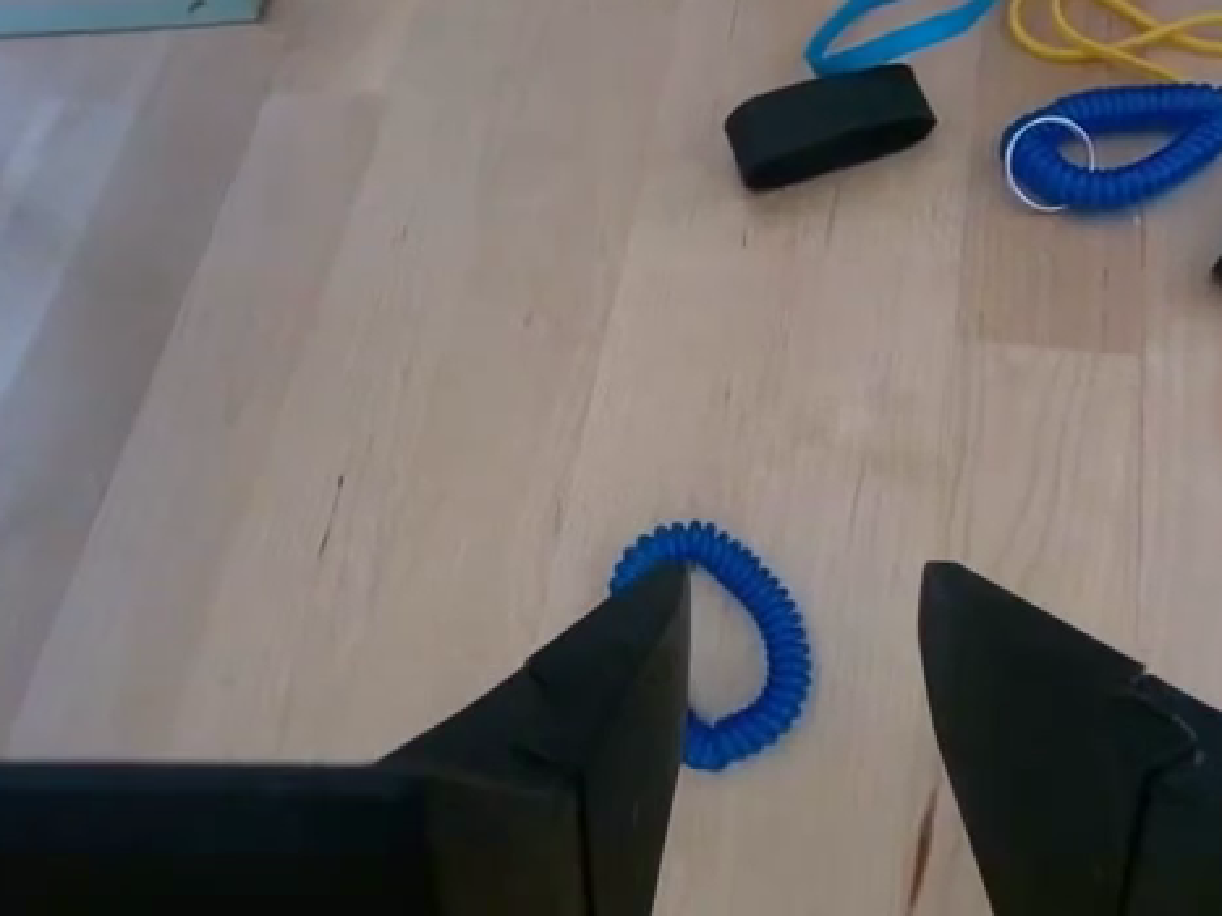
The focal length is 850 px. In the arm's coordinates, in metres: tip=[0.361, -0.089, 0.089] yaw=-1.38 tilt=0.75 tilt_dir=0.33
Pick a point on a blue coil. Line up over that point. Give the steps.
Blue coil: at (1197, 113)
Spot straight below the gripper: (822, 690)
Error right in the picture ≈ 0.107 m
Error up in the picture ≈ 0.145 m
Picture right, in the arm's axes = (cos(yaw), sin(yaw)) = (cos(-1.38), sin(-1.38)) = (0.190, -0.982)
Picture up, in the arm's axes = (-sin(yaw), cos(yaw)) = (0.982, 0.190)
Move = error right × picture right + error up × picture up = 0.107 × (0.190, -0.982) + 0.145 × (0.982, 0.190) = (0.163, -0.078) m
New position = tip + move = (0.361, -0.089) + (0.163, -0.078) = (0.524, -0.167) m
Distance to move = √(0.163² + (-0.078)²) = 0.181 m
Lined up already (within 0.02 m)? 0.181 ≥ 0.02, so no
